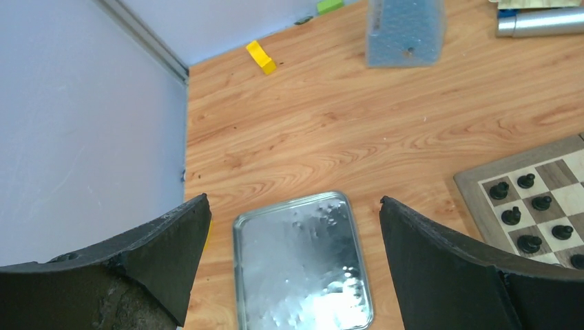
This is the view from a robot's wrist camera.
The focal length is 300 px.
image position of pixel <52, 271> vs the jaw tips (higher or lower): lower
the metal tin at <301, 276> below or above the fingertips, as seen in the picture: below
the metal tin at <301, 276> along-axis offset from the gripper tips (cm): 6.1
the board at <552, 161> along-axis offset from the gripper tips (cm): 14.1
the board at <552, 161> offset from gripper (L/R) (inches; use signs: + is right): +11.7
